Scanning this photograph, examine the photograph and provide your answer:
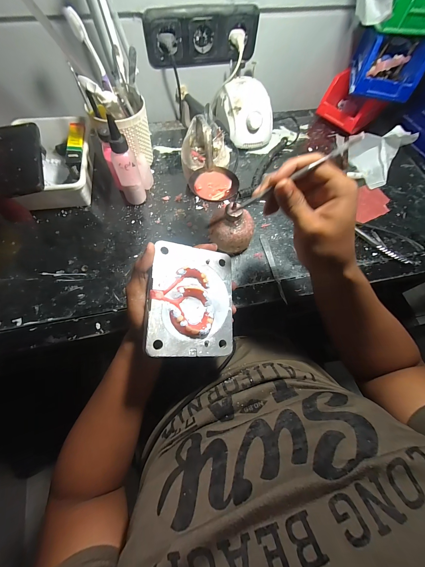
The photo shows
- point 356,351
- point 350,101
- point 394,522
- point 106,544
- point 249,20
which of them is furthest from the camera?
point 350,101

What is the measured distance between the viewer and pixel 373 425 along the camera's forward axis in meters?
0.230

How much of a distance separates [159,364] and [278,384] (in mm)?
171

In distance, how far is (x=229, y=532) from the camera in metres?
0.173

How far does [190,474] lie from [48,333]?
273 mm

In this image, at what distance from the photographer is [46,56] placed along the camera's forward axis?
1.396 ft

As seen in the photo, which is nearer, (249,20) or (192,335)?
(192,335)

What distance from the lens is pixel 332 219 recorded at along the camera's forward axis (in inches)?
9.12

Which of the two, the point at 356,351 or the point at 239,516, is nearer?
the point at 239,516

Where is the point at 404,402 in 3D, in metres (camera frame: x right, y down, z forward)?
(0.244, 0.152, 0.288)

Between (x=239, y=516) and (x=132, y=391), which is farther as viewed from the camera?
(x=132, y=391)

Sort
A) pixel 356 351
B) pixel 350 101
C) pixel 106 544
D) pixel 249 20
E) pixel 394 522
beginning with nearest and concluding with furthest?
pixel 394 522
pixel 106 544
pixel 356 351
pixel 249 20
pixel 350 101

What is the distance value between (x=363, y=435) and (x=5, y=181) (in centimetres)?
57.2

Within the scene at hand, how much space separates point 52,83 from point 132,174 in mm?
296

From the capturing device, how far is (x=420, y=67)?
0.401 m

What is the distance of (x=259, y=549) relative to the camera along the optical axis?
167 mm

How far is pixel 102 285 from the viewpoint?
366 millimetres

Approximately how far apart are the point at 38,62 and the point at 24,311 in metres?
0.469

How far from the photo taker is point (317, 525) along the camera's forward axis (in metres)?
0.169

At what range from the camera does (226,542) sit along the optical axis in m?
0.173

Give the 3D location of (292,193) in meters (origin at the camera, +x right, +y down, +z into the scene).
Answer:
(0.083, -0.093, 0.235)

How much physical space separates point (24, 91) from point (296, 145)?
0.580 m

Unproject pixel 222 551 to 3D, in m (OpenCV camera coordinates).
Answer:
(0.007, 0.203, 0.170)
